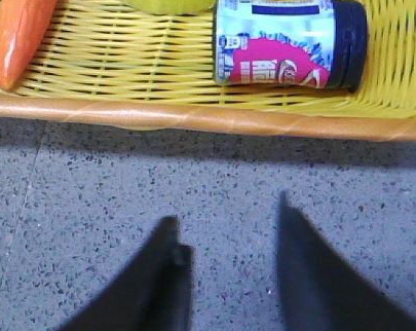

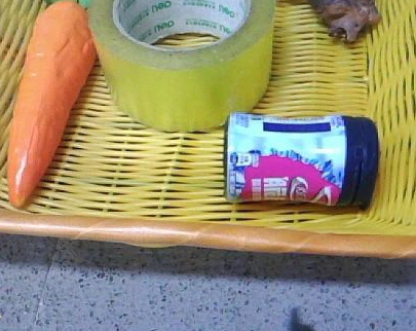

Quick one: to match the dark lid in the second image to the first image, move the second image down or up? Up
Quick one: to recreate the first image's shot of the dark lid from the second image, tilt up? No
